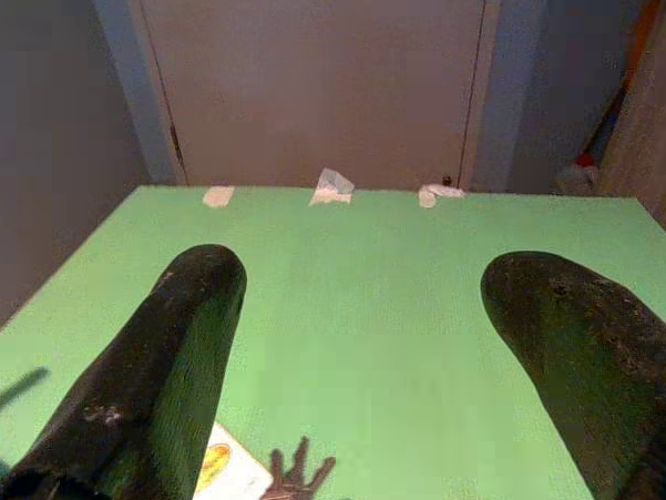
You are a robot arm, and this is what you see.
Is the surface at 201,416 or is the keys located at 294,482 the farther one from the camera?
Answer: The keys located at 294,482.
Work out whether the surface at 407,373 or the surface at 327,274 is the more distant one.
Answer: The surface at 327,274.
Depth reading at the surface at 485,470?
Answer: 27.0 centimeters.
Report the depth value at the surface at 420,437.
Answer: 28.8 centimeters.
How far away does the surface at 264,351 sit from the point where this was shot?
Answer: 35.2 centimeters.
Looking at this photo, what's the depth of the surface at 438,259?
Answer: 43.1 centimeters.
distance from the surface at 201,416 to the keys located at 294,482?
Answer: 22.2 centimeters.
